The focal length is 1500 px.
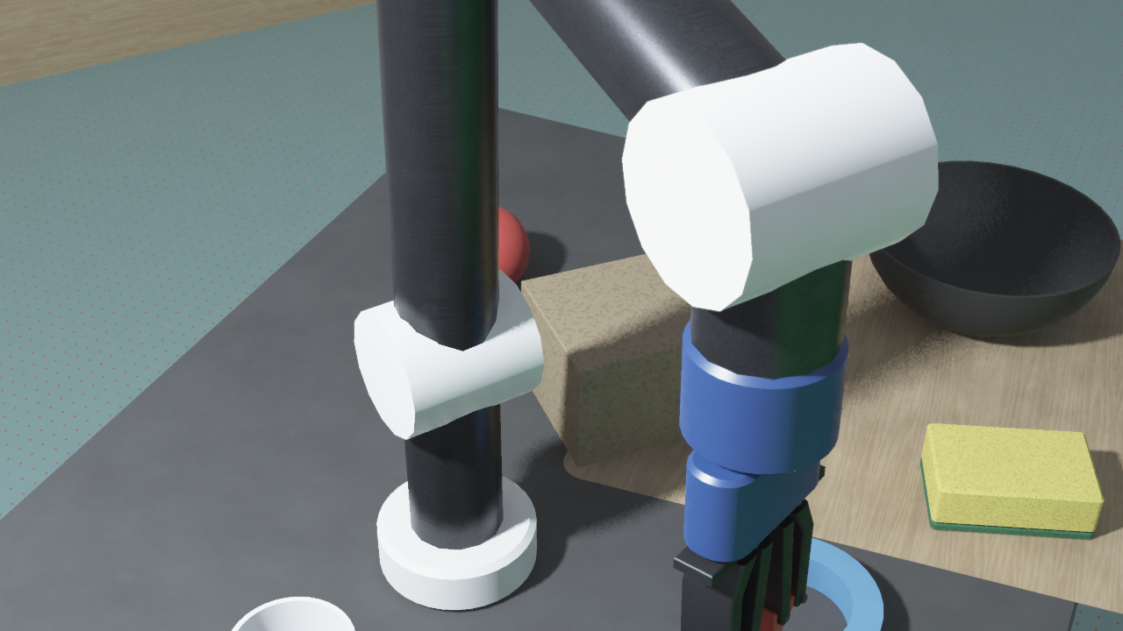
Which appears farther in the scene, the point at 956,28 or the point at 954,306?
the point at 956,28

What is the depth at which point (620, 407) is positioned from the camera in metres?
1.02

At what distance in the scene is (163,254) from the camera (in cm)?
277.1

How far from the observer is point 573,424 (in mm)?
1026

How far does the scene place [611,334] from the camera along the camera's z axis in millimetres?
1021

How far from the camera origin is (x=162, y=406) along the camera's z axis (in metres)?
1.09

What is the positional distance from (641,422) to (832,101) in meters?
0.54

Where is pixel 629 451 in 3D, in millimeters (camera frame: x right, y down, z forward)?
(48, 96, 1049)

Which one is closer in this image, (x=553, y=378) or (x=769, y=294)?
(x=769, y=294)

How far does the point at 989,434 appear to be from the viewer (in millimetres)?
1015

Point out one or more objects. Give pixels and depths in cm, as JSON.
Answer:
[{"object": "sponge", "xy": [1010, 481], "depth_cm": 97.7}]

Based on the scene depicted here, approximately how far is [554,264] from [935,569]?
1.394 feet

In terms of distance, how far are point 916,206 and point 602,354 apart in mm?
484

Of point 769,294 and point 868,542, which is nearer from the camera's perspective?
point 769,294

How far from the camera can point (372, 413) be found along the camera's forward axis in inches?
42.76

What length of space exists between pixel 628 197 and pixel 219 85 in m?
2.90

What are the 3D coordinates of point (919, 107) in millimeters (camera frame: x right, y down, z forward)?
(126, -73, 525)

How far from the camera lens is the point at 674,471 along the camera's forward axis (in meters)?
1.04
